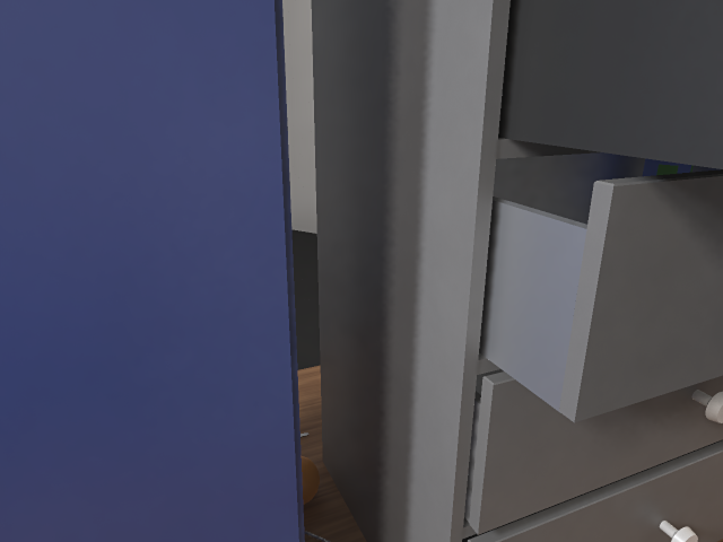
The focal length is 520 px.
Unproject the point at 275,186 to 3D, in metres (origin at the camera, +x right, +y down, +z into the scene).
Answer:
(-0.052, -0.050, 0.313)

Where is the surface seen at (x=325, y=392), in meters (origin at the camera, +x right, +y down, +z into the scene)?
(-0.046, 0.157, 0.676)

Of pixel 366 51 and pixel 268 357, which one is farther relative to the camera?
pixel 366 51

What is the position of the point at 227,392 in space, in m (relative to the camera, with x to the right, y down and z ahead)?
(-0.089, 0.081, 0.349)

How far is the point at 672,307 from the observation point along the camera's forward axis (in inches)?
11.88

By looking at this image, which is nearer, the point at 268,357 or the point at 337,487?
the point at 268,357

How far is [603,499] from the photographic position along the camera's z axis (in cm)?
46.8

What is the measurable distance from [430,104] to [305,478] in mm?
473

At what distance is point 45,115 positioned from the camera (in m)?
0.27

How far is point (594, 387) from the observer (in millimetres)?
295

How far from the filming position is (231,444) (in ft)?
1.19

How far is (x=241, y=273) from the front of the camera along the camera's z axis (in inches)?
12.80

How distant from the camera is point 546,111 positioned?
28.9cm

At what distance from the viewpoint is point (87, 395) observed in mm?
325

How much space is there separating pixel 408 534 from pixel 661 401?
25.8 cm

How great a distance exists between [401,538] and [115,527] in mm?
268

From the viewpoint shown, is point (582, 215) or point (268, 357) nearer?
point (268, 357)

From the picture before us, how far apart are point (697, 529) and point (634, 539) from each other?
10.6 centimetres

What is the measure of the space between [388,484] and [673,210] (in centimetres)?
37.4

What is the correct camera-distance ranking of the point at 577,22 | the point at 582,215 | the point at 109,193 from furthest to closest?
the point at 582,215
the point at 109,193
the point at 577,22

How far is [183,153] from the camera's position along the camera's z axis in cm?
29.4

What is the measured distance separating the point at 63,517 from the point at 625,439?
1.438 feet

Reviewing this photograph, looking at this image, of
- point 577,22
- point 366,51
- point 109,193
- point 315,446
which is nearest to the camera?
point 577,22
